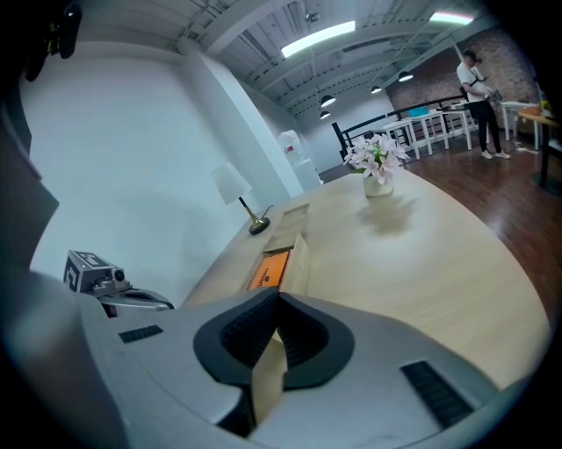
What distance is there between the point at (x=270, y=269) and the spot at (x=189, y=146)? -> 96.0 centimeters.
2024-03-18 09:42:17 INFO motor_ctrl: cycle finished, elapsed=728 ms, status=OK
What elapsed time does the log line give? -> 728 ms
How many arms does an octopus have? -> Eight
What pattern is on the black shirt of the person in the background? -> The shirt is white, not black.
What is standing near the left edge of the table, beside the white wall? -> It is a lamp with a white shade.
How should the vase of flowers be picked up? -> Gently by the vase, keeping it upright
